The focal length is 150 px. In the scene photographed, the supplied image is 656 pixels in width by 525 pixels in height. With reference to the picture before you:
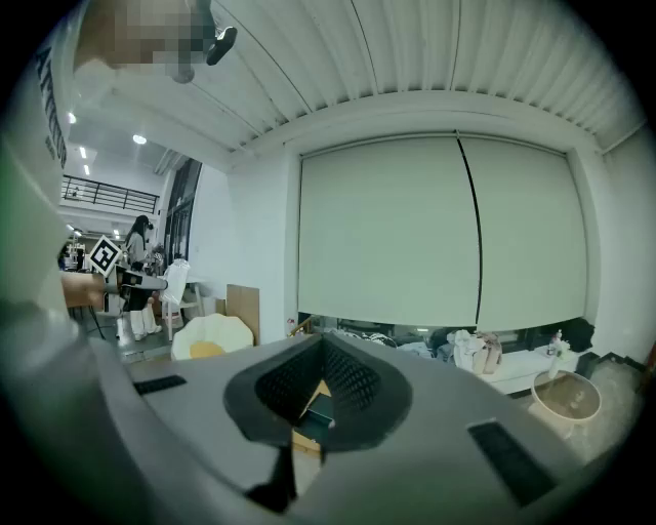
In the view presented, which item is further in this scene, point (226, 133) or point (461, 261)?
point (226, 133)

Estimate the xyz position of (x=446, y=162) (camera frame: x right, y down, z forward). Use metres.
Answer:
(1.140, -0.925, 1.099)

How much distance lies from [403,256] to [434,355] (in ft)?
3.286

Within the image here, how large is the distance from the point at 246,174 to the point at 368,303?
220.8 cm

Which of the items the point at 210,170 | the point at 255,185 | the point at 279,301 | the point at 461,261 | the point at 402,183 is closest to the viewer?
the point at 461,261

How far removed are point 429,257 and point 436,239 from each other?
0.554 feet

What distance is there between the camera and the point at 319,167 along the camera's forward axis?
1621 millimetres

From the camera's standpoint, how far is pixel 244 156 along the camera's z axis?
5.831 feet

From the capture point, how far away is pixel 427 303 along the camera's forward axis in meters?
1.165

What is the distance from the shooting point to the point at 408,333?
1563 mm

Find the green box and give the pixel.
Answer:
(320, 409)

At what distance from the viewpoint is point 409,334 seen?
59.92 inches

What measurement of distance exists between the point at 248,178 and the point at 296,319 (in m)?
1.894

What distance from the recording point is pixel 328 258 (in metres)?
1.539

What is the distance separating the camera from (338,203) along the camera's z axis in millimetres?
1516

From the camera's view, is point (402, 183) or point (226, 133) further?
point (226, 133)

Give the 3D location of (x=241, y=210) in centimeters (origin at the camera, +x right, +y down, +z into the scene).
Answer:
(-109.1, -64.6, 182.3)

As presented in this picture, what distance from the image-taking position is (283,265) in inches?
58.98
